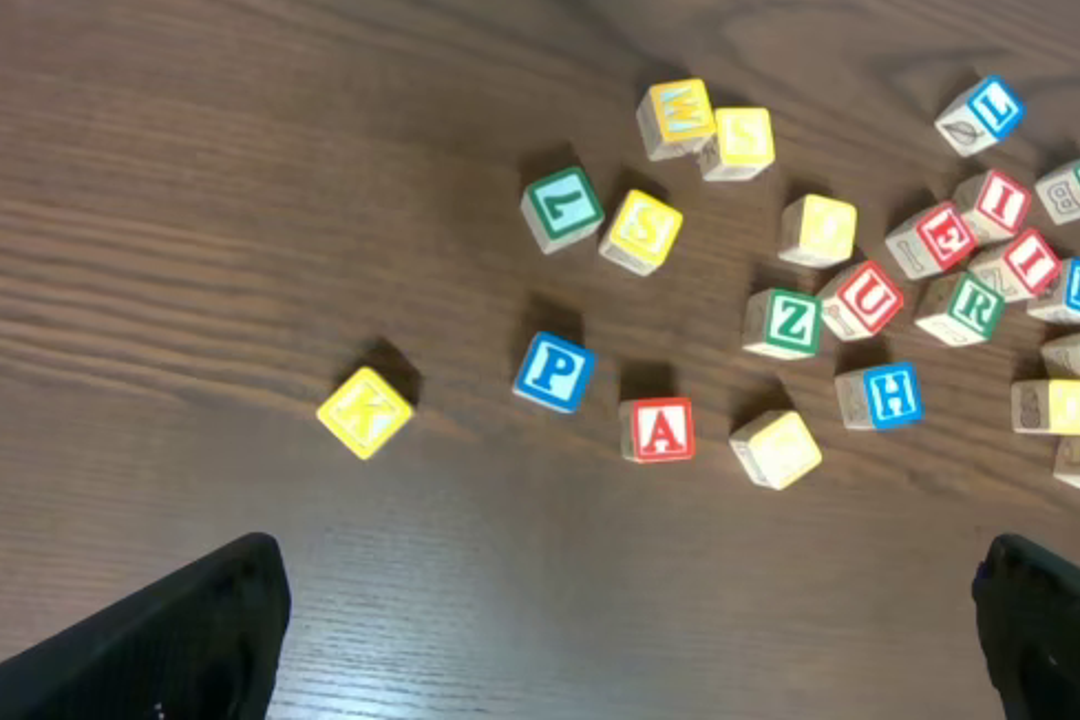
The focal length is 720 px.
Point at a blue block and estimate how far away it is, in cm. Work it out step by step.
Location: (555, 376)
Edges: (524, 359), (586, 387)
Apparent span = √((586 - 524)² + (387 - 359)²) = 68 px
Physical span ≈ 3.2 cm
Distance from the camera = focal length × physical span / apparent span = 720 × 3.2 / 68 = 33.9 cm
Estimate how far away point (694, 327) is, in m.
0.388
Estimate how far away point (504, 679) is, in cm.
34.5
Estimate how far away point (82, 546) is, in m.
0.313
